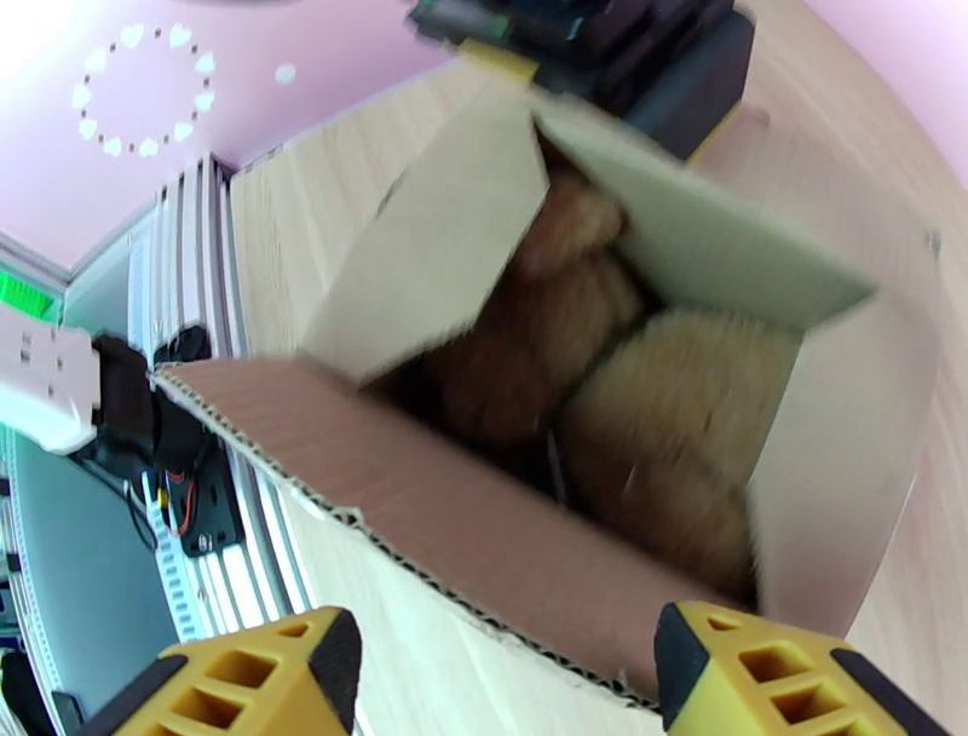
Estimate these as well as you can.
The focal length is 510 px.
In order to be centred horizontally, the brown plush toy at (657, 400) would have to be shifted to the left.
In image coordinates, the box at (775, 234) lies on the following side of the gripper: right.
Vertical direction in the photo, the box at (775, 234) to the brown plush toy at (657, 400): down.
